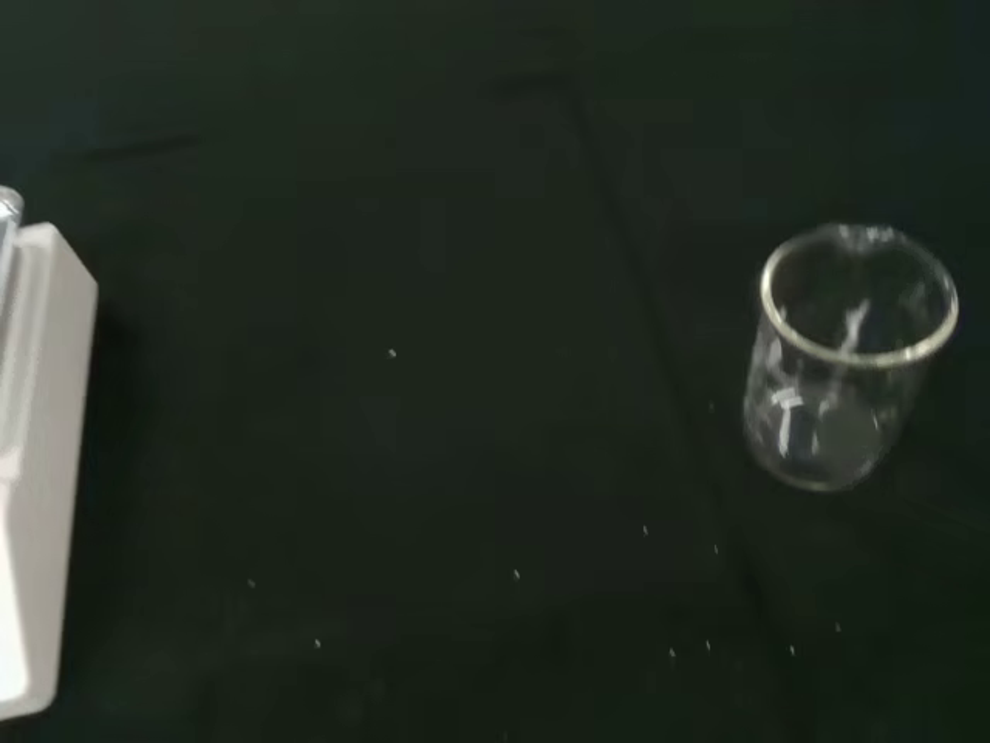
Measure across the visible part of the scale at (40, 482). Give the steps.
True size ≈ 23.5 cm
Edges: (48, 223), (48, 705)
Apparent size = 705 - 223 = 482 px
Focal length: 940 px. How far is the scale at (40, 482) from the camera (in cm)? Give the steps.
Distance from the camera = focal length * true size / apparent size = 940 * 23.5 / 482 = 45.8 cm
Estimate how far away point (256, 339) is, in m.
0.491
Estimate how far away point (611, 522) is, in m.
0.411
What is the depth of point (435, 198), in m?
0.539
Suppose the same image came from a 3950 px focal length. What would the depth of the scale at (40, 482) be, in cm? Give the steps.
Distance from the camera = focal length * true size / apparent size = 3950 * 23.5 / 482 = 192.6 cm
